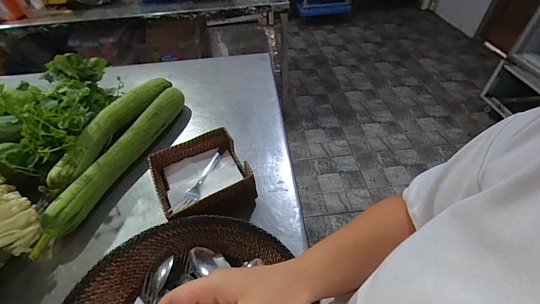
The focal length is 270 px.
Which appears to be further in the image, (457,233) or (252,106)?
(252,106)

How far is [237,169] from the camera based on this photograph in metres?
0.497

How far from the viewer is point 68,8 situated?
1516 mm

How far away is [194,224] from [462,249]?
0.329m

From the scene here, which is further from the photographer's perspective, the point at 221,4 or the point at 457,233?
the point at 221,4

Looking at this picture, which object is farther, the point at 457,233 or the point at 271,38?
the point at 271,38

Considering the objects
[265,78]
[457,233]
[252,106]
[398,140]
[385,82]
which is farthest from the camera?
[385,82]

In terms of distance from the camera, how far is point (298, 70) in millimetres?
2561

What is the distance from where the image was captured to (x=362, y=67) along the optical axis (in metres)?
2.672

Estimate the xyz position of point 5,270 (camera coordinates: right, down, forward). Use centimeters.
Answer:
(-42.1, 18.8, 42.9)

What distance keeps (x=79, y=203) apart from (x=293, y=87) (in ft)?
6.666

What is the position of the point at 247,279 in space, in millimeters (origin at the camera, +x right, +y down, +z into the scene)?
(-19, 107, 225)

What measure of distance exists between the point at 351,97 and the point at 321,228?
49.53 inches

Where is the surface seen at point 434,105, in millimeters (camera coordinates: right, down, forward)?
(1331, -373, 2182)

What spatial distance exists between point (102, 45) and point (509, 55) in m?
2.594

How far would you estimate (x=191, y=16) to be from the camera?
5.253 feet

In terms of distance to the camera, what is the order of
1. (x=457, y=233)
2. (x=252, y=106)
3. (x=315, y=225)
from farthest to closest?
(x=315, y=225) → (x=252, y=106) → (x=457, y=233)

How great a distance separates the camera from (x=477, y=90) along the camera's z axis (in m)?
2.245

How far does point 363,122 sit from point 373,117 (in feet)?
0.436

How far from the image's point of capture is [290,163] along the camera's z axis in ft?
1.825

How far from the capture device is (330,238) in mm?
299

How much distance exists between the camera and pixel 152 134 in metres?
0.595

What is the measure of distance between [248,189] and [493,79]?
2.376 meters
